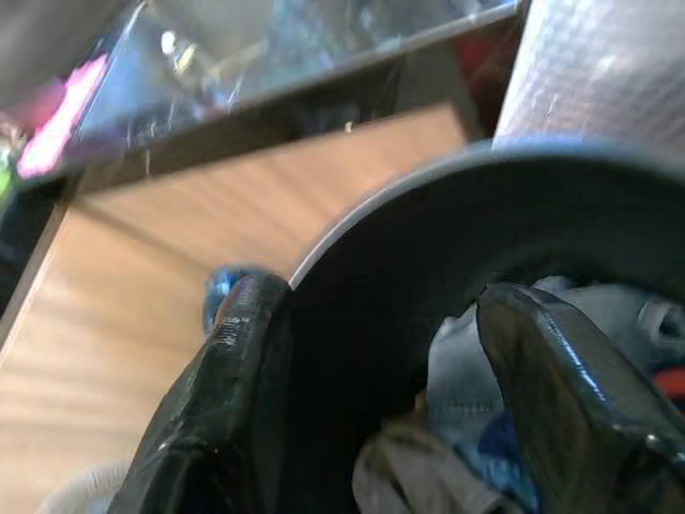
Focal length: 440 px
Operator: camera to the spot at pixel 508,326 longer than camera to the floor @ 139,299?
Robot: No.
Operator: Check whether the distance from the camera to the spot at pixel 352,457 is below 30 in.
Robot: Yes.
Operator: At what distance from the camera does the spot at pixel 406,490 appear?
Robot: 32.8 cm.
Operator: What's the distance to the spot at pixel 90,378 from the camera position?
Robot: 90.1 cm.
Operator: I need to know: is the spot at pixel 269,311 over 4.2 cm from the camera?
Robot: Yes.
